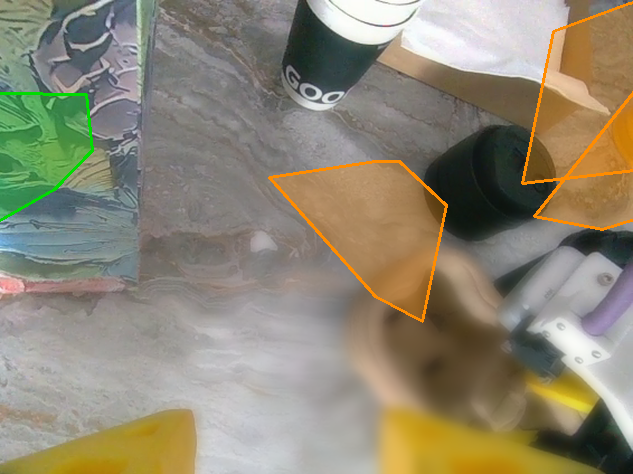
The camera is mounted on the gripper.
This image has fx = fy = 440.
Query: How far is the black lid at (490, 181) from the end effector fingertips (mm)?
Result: 319 millimeters.
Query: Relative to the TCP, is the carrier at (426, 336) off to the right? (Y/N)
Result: Y.
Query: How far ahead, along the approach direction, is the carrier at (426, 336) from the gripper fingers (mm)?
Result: 204 millimeters.
